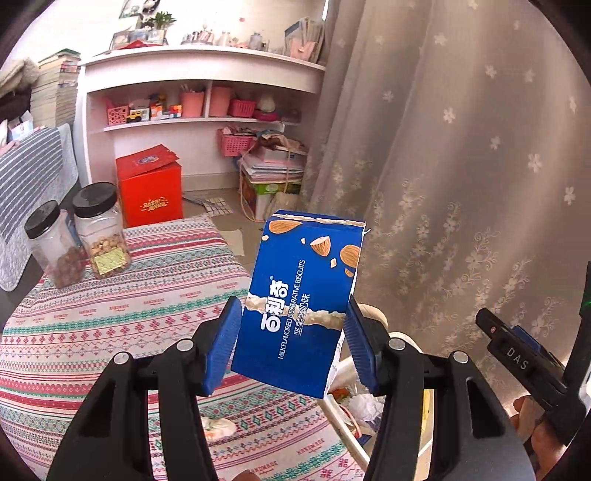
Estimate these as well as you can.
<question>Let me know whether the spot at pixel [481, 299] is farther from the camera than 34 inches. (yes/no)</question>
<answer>no</answer>
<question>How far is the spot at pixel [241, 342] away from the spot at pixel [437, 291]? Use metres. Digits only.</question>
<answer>0.504</answer>
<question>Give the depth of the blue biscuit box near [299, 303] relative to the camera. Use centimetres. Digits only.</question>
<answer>11.9</answer>
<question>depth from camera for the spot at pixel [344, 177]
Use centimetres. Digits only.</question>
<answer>69.6</answer>
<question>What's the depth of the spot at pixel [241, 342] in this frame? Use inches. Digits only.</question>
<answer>4.8</answer>
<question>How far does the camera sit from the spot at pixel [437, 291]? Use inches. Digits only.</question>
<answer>17.8</answer>
